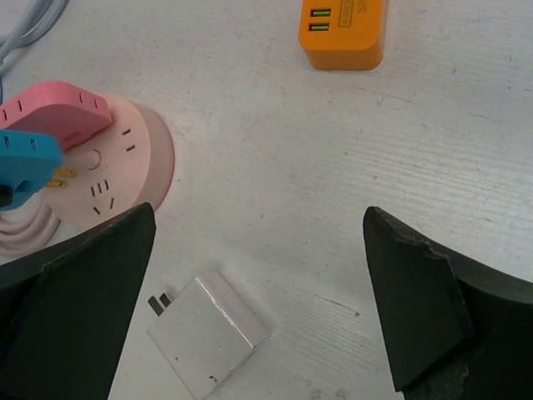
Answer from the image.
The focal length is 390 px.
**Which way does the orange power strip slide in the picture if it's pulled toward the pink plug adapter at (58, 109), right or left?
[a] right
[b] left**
b

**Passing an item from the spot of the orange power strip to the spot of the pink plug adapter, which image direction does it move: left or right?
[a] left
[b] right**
a

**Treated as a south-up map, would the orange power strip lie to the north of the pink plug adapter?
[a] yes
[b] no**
b

